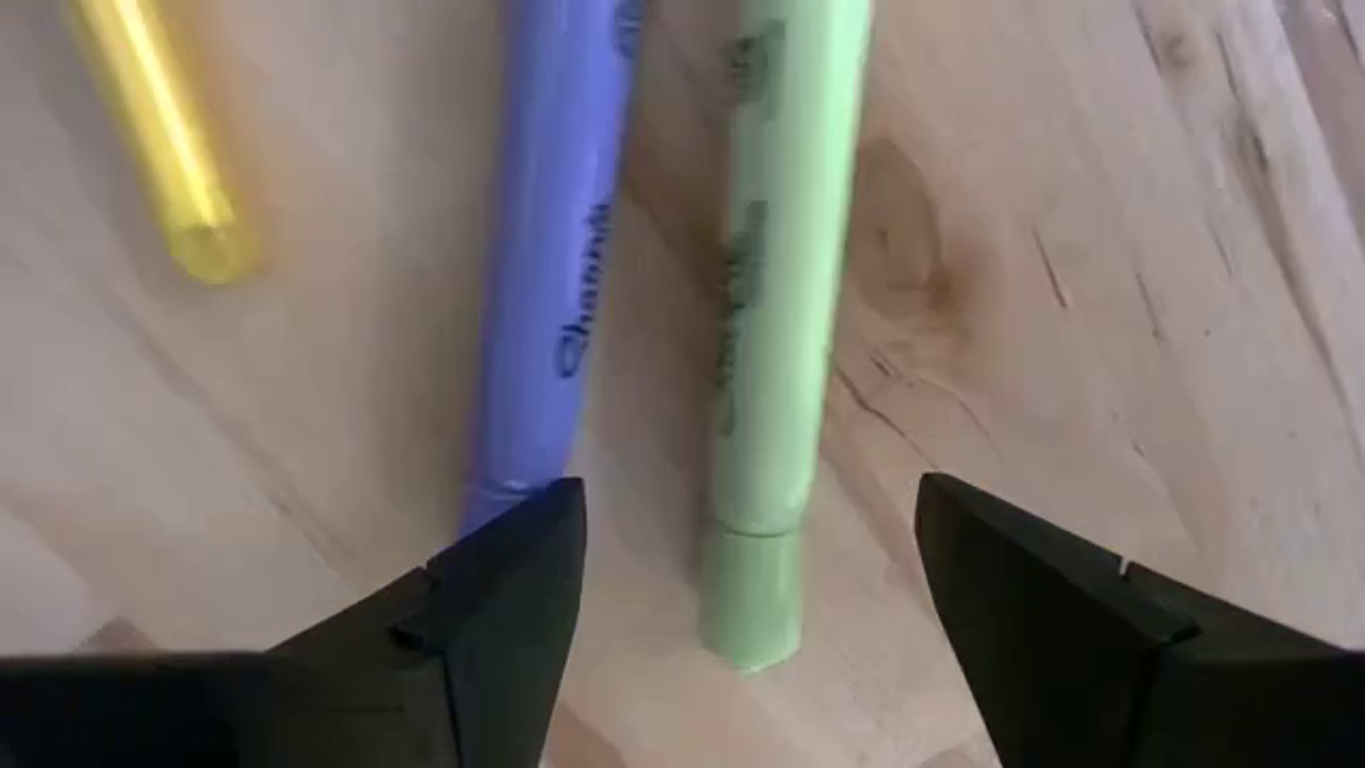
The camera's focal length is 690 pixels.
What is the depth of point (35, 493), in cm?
11.9
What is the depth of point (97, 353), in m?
0.11
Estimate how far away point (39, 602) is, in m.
0.12
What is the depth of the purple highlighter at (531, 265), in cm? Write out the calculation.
Real size ~ 1.5 cm
Edge pixels: (491, 262), (602, 272)
Apparent size = sqrt((602 - 491)**2 + (272 - 262)**2) = 111 px
Distance from the camera = focal length * real size / apparent size = 690 * 1.5 / 111 = 9.3 cm
